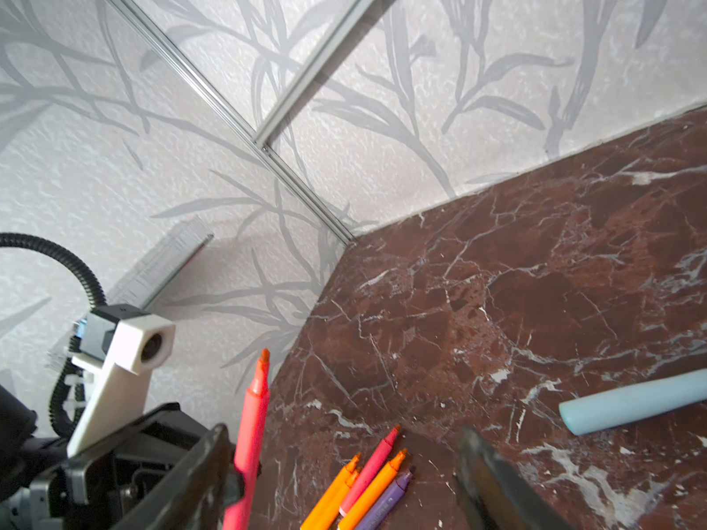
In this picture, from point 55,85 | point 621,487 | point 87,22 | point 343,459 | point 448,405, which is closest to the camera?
point 621,487

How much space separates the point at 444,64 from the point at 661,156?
12.90 inches

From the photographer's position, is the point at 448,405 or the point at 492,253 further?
the point at 492,253

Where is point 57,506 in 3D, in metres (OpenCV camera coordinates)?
(-0.164, 0.125, 0.154)

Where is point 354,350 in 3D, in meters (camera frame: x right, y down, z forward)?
(-0.001, 0.157, 0.583)

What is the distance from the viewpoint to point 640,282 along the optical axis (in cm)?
32.2

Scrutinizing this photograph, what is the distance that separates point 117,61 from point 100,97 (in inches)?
3.96

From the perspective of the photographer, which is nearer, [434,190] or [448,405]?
[448,405]

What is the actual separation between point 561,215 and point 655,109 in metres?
0.192

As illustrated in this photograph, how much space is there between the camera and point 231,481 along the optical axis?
0.580 feet

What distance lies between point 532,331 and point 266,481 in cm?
49.0

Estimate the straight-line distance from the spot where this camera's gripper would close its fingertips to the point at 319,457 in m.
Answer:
0.448

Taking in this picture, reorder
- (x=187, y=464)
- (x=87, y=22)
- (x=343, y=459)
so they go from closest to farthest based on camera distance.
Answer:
(x=187, y=464) → (x=343, y=459) → (x=87, y=22)

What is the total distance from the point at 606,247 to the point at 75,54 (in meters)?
1.035

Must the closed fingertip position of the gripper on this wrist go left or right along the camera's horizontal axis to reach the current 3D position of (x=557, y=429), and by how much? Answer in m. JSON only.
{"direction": "right", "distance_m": 0.198}

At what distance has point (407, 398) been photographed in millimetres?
428

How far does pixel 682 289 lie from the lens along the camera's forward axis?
11.60 inches

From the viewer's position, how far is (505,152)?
1.942 feet

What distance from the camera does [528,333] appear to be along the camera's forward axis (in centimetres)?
36.7

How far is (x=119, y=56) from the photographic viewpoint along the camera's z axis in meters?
0.681

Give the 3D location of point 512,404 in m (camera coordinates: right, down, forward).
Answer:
(0.170, 0.141, 0.330)

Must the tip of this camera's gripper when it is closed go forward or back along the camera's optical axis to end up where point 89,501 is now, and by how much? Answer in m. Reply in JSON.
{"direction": "forward", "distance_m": 0.065}

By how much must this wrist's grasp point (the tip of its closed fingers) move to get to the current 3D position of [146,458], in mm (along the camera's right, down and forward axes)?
(-120, 59, 80)

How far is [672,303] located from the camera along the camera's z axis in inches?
11.55

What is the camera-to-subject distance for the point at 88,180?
24.16 inches

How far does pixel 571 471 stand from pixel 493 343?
0.144 meters

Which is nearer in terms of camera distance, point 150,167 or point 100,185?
point 100,185
